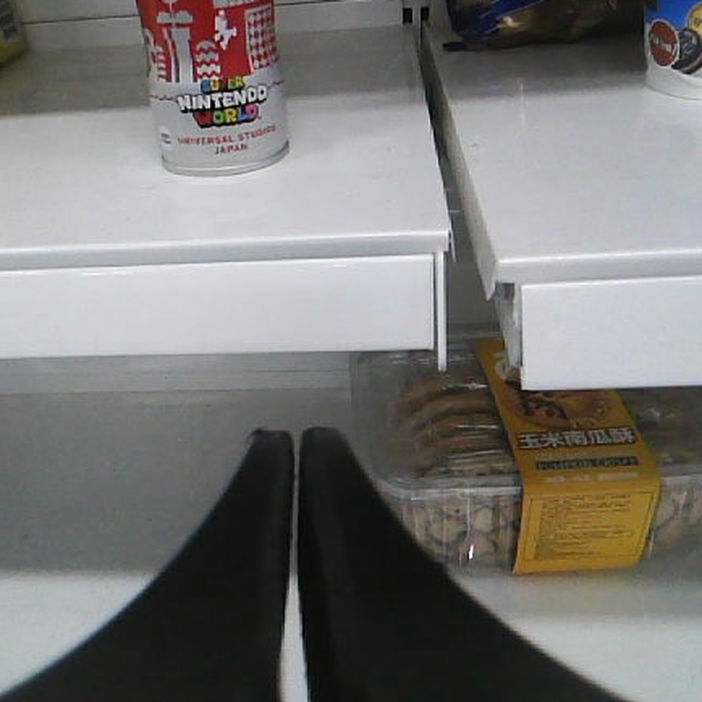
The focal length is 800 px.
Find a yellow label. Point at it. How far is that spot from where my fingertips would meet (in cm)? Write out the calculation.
Where the fingertips would meet: at (292, 489), depth ≈ 12.0 cm
Yellow label: at (591, 482), depth ≈ 43.6 cm
Forward = object depth - fingertip depth = 43.6 - 12.0 = 31.6 cm
Right of the fingertips ≈ 16.2 cm
Down from the fingertips ≈ 7.4 cm
Distance = sqrt(forward^2 + right^2 + down^2) = sqrt(31.6^2 + 16.2^2 + 7.4^2) = 36.3 cm
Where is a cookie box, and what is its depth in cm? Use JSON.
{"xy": [435, 455], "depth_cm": 47.2}
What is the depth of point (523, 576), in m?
0.49
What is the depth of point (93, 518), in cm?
57.7
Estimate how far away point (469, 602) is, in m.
0.07
